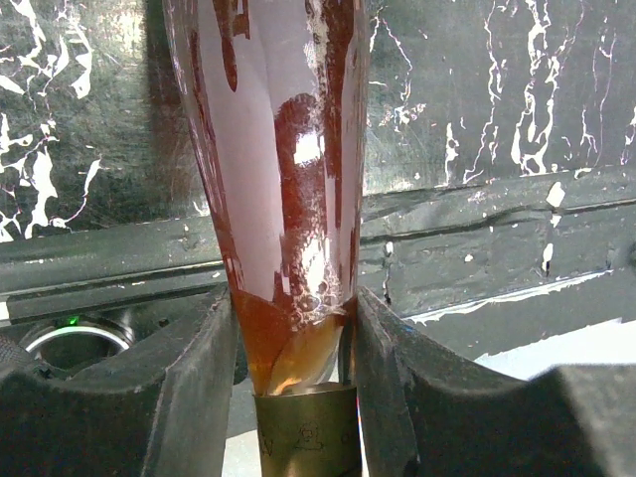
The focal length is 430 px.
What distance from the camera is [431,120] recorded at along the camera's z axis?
304mm

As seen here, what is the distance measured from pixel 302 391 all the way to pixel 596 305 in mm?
417

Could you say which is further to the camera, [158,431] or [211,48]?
[211,48]

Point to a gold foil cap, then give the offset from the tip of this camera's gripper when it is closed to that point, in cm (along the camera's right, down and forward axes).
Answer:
[308, 432], offset (0.6, 3.6, -2.8)

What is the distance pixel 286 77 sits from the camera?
0.116m

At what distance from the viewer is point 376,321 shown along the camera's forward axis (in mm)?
107

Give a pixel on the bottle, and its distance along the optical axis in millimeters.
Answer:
[274, 149], 118 millimeters

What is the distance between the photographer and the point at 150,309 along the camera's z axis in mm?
260

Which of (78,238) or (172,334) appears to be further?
(78,238)

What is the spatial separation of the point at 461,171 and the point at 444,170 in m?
0.016

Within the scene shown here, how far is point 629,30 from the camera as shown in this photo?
1.184 feet

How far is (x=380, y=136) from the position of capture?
291mm

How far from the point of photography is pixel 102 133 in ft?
0.732

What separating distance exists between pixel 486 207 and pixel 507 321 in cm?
10.8

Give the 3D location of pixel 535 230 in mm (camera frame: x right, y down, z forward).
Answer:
(188, -7, 378)

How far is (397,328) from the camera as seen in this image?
10.2cm

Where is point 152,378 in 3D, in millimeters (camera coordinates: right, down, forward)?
(-27, 23, 69)

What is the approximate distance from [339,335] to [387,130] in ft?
0.650

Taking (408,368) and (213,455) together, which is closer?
(408,368)
